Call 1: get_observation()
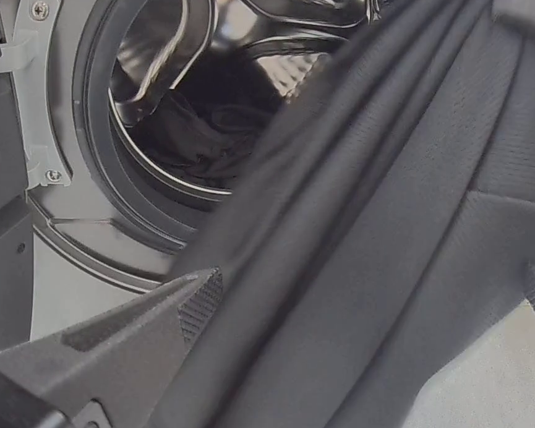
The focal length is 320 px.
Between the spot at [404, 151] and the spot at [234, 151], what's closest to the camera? the spot at [404, 151]
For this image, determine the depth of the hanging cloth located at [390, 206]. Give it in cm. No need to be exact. 9 cm
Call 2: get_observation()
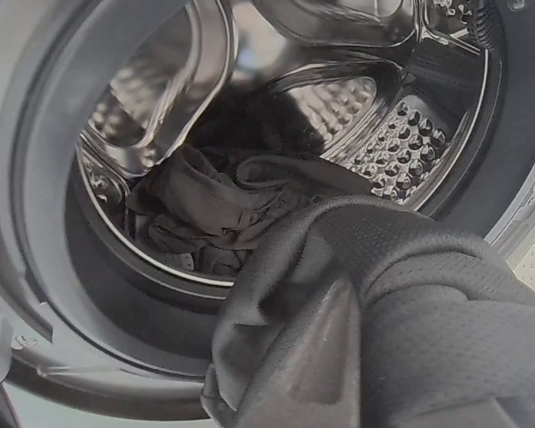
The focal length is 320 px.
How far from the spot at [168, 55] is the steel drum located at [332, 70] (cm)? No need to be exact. 22 cm
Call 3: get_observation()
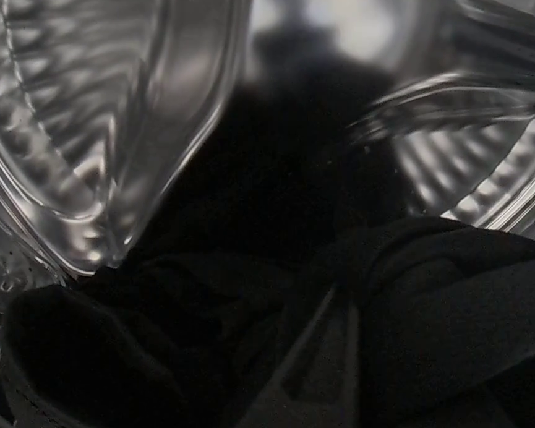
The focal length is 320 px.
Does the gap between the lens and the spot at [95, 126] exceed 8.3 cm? yes
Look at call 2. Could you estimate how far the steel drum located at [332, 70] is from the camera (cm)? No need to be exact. 40 cm
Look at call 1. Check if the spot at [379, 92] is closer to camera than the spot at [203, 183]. yes
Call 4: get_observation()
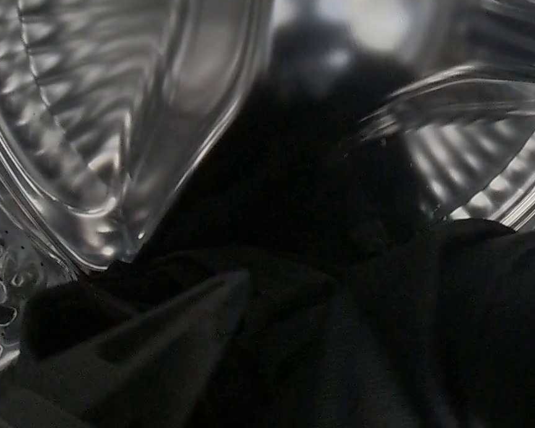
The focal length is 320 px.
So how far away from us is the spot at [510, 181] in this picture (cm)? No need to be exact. 21 cm
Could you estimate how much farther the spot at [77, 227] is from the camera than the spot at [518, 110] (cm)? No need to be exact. 5 cm
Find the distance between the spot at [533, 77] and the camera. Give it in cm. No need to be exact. 14 cm
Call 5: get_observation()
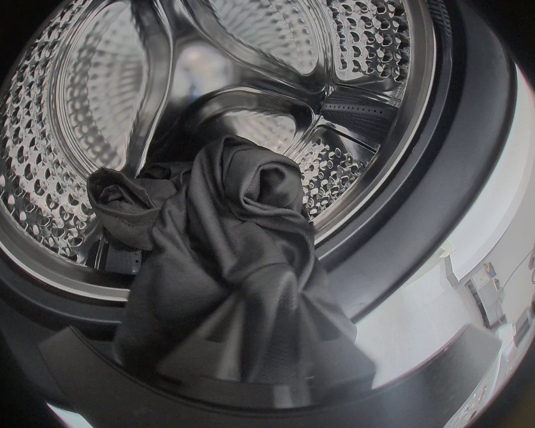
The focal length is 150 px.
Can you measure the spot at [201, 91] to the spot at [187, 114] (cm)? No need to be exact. 4 cm
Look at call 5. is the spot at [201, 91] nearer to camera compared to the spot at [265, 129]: yes
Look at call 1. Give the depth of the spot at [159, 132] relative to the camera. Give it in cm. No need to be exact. 40 cm
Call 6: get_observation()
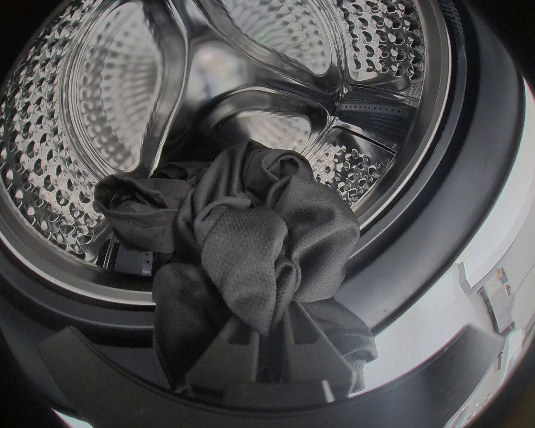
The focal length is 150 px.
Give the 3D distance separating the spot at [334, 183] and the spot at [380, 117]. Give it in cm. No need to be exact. 15 cm
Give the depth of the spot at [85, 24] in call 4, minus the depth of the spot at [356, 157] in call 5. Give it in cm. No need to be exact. -10 cm
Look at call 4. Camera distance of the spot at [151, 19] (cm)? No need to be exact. 12 cm
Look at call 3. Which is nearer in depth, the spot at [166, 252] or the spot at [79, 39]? the spot at [79, 39]
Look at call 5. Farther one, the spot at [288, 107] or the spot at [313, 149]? the spot at [313, 149]
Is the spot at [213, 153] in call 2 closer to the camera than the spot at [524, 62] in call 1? no
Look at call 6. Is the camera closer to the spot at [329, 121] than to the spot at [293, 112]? no
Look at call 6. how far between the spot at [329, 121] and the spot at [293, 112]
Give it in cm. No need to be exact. 10 cm
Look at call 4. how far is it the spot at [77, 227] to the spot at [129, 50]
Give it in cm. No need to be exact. 12 cm
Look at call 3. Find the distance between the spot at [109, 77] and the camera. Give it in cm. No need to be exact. 14 cm
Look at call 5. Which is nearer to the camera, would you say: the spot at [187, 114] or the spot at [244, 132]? the spot at [187, 114]
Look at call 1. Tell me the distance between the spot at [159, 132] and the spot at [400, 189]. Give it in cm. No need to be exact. 37 cm
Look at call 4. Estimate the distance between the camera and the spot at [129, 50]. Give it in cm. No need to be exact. 13 cm
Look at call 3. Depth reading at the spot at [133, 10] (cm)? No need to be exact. 11 cm
